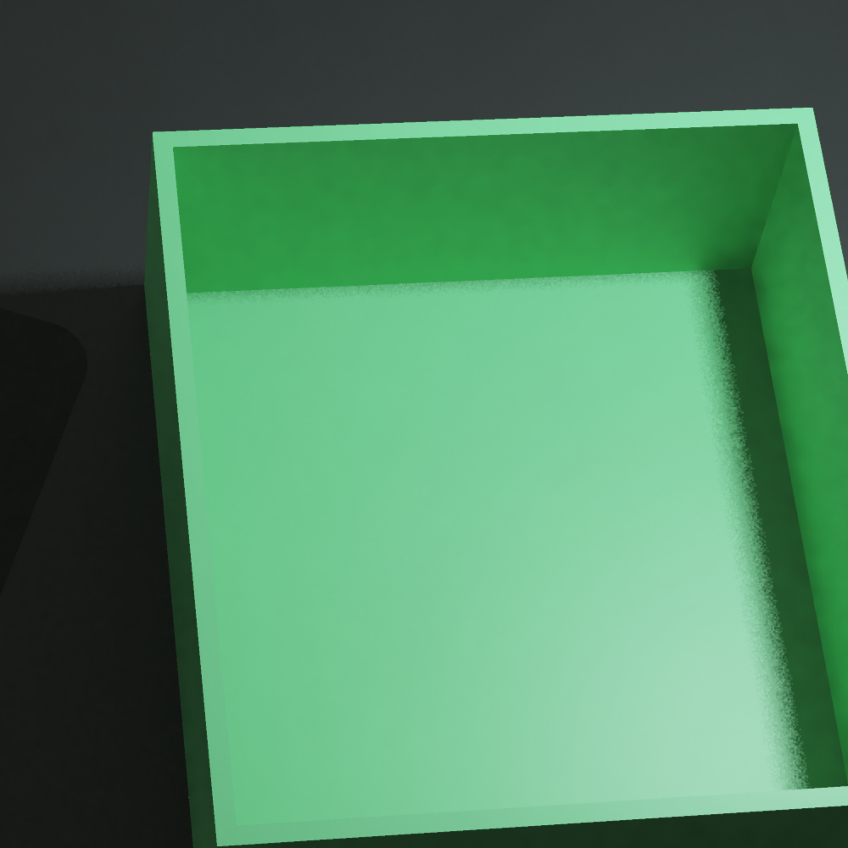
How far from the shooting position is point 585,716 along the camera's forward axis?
1133 millimetres

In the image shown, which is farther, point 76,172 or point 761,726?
point 76,172

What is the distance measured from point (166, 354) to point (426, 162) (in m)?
0.108

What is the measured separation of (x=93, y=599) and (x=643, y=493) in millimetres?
184

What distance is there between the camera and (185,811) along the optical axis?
3.632ft

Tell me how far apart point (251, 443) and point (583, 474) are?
11.0cm

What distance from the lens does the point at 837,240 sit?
1.131 meters

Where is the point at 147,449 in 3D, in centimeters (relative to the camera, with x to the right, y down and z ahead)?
(-9.0, 0.8, 117.1)

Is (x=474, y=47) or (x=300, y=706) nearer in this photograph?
(x=300, y=706)

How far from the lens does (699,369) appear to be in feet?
3.948

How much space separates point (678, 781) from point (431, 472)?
0.435 feet

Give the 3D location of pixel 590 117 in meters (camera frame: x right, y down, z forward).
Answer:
(0.053, -0.098, 1.146)

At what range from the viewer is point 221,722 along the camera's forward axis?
102.5cm

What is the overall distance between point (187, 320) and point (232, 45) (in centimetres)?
19.3

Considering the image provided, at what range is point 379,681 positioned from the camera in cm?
113.3

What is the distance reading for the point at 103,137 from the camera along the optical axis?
1.232 m

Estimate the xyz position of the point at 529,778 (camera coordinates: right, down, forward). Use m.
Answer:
(0.033, 0.111, 1.121)

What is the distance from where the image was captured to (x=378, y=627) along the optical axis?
1.142 m

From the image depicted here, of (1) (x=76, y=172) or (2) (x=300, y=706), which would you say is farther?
(1) (x=76, y=172)

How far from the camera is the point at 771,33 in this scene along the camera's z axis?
1282 millimetres

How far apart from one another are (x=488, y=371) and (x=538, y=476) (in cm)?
4.3
